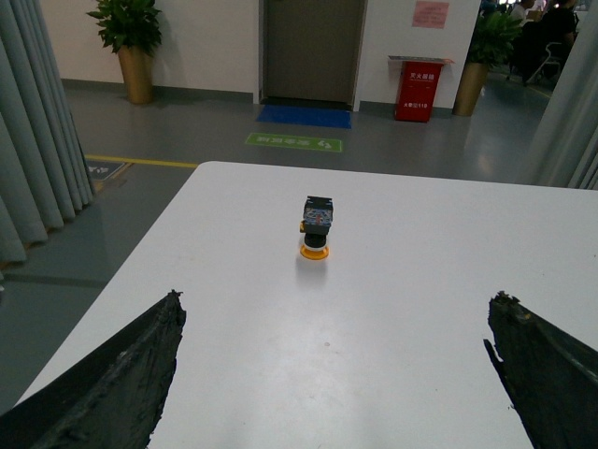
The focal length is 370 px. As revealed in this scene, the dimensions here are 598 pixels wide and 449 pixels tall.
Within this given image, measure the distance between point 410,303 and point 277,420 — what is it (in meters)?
0.201

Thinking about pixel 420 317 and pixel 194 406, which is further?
pixel 420 317

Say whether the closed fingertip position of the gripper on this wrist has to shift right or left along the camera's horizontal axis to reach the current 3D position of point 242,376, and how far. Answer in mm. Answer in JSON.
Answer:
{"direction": "left", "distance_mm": 57}

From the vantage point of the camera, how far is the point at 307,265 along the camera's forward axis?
0.466 metres

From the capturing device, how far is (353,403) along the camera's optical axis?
299mm

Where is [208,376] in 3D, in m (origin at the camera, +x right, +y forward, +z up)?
(-0.077, 0.316, -0.124)

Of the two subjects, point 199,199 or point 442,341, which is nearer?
point 442,341

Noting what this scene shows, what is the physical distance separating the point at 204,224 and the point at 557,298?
0.465m

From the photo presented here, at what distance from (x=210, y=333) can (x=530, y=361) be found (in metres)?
0.316

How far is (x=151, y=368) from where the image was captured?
3.20 inches

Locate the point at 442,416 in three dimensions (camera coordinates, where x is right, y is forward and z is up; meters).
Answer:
(0.114, 0.293, -0.147)

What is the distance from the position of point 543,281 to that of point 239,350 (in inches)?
15.22

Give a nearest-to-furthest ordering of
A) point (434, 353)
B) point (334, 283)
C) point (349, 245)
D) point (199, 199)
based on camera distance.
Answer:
point (434, 353) → point (334, 283) → point (349, 245) → point (199, 199)

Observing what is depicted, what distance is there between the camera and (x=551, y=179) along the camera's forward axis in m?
1.279

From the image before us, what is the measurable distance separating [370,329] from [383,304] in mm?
45

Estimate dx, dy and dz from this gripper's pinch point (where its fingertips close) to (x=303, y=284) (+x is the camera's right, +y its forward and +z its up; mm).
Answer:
(-4, 330, -41)

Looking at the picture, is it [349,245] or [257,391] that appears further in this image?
[349,245]

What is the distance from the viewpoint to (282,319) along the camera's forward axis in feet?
1.248

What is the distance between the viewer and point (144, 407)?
8.0cm

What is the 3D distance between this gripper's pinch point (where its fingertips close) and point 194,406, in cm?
24.0

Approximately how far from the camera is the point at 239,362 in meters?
0.330

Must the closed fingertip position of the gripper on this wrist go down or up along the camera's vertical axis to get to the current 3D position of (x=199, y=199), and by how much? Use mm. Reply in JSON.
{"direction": "up", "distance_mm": 72}

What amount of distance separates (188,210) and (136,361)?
52.5 cm

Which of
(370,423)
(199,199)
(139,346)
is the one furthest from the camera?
(199,199)

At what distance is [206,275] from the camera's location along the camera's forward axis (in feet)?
1.446

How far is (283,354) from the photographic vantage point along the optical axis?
0.340 metres

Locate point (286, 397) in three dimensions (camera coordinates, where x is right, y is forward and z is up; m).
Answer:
(-0.010, 0.302, -0.135)
